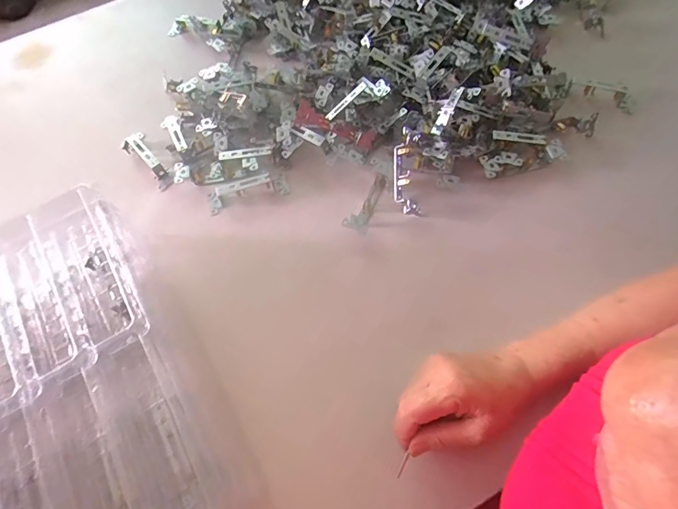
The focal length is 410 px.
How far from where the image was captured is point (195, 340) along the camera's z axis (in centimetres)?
45.1

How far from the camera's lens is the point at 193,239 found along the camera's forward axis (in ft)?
1.70

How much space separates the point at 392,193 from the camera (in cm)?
53.5

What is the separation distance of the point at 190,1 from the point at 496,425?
76.4 centimetres

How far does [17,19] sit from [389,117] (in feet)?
8.13

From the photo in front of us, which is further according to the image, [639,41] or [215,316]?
[639,41]

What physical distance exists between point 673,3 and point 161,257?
2.631 ft

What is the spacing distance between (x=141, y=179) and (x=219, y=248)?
0.537 feet

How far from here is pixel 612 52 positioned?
63.1cm

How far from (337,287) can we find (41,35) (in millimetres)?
657

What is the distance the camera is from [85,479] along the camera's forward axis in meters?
0.33

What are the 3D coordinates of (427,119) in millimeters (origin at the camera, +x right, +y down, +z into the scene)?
(120, -182, 559)

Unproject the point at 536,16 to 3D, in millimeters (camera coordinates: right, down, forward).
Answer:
(305, -369, 641)

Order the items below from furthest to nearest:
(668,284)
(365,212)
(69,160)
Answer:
(69,160)
(365,212)
(668,284)

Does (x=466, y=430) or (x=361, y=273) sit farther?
(x=361, y=273)

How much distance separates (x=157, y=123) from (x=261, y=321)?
1.118 feet

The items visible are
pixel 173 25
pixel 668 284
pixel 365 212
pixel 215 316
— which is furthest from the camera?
pixel 173 25

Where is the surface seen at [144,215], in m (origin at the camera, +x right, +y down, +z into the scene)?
(-0.254, -0.050, 0.542)

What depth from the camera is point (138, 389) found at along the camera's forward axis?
36.4cm

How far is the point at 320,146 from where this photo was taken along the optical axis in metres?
0.54

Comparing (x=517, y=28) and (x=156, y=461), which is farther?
(x=517, y=28)

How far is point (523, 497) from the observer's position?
288mm

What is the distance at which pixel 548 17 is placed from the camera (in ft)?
2.10
